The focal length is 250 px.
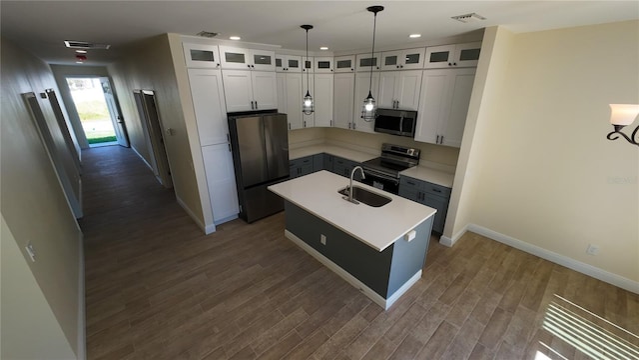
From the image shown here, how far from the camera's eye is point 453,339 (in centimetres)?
228

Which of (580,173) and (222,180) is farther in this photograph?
(222,180)

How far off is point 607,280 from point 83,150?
500 inches

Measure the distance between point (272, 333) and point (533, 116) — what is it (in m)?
3.81

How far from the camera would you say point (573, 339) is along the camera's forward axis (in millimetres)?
2277

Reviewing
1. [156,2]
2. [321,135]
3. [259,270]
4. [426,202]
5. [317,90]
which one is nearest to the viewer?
[156,2]

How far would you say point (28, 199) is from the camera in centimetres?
201

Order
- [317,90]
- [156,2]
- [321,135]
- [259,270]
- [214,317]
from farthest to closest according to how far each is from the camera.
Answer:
[321,135], [317,90], [259,270], [214,317], [156,2]

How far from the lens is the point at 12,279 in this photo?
5.05 feet

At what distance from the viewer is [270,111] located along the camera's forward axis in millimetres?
4246

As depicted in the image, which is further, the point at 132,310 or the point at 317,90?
the point at 317,90

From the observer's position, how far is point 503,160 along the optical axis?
11.1ft

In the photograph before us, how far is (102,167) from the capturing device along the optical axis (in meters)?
6.78

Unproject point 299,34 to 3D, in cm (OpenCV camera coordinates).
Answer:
(-25, -179, 309)

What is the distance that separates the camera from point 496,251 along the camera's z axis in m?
3.46

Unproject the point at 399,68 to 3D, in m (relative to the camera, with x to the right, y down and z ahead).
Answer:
(1.22, -1.69, 3.82)

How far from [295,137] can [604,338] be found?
500 centimetres

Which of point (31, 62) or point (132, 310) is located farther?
point (31, 62)

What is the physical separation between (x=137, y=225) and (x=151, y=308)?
79.6 inches

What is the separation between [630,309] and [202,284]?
4566mm

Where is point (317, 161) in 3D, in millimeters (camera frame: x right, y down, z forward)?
(-51, -378, 5145)

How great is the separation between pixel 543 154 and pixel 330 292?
3.05 m

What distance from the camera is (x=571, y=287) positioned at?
2857 millimetres
